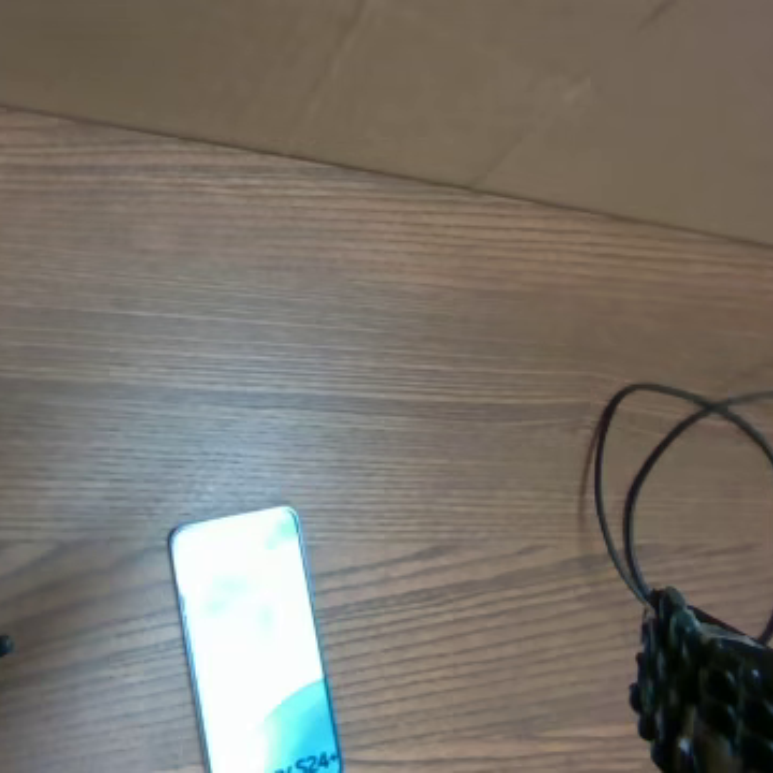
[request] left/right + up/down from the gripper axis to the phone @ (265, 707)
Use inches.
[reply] 1.1 in to the left; 10.2 in down.
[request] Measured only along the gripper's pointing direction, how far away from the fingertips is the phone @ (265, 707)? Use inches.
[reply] About 7.9 in.
